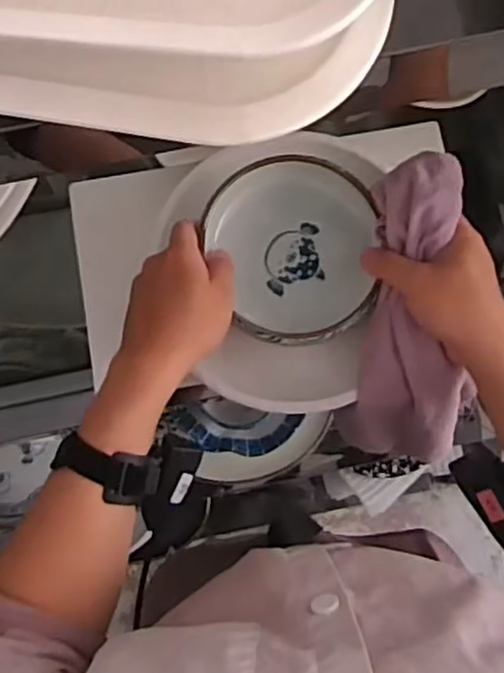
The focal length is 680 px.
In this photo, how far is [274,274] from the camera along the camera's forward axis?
1.892 ft

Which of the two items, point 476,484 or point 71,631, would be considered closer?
point 71,631

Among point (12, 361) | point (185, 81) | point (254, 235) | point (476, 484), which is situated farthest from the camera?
point (12, 361)

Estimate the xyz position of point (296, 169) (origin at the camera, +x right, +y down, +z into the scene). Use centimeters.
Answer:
(3.7, -13.9, 57.3)

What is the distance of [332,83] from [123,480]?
0.308 meters

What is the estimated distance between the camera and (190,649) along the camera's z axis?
33.1 centimetres

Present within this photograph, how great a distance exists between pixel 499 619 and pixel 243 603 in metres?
0.144

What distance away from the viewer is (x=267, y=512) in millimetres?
1860

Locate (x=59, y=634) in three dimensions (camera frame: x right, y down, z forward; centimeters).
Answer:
(-12.3, 18.9, 43.5)

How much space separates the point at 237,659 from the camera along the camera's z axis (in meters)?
0.316

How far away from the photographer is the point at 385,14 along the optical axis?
0.285 m

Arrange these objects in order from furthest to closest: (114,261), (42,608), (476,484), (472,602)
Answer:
(114,261) → (476,484) → (42,608) → (472,602)

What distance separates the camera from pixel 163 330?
50.6cm

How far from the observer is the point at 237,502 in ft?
6.084

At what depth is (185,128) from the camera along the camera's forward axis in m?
0.279

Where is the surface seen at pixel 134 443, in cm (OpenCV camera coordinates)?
(-8.4, 7.6, 48.8)

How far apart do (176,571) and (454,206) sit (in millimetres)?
450

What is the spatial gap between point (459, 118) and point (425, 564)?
18.75 inches

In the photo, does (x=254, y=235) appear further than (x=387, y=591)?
Yes

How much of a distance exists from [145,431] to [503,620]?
0.264m

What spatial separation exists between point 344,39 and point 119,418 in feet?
0.985

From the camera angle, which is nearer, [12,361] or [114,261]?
[114,261]

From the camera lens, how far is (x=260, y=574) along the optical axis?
419 mm
